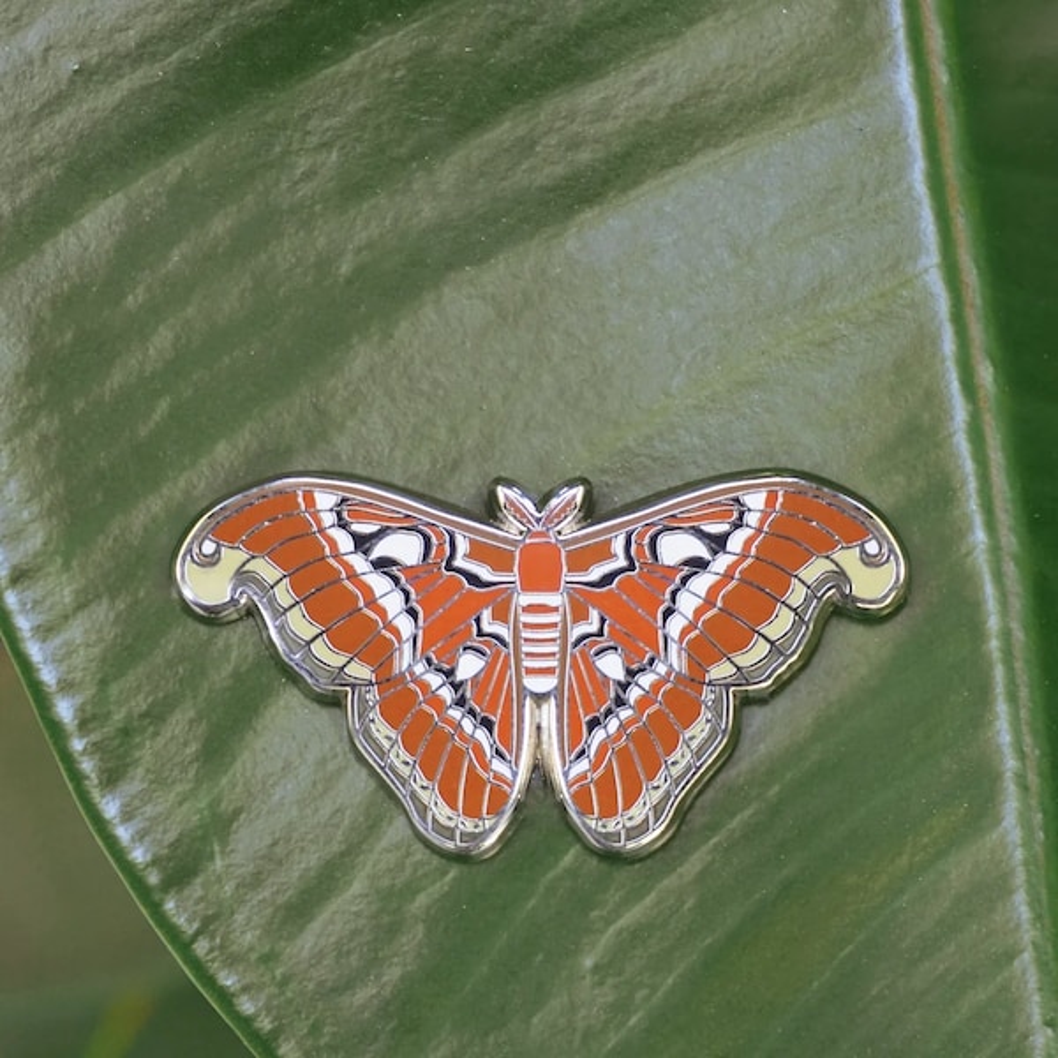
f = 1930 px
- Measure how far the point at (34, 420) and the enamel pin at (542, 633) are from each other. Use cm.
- Approximately 3.7cm.
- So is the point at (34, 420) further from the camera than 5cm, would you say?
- Yes.
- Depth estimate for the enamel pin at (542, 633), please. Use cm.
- Approximately 13.2cm.
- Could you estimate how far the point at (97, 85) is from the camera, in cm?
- Approximately 12.8cm.
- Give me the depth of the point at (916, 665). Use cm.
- Approximately 13.2cm.
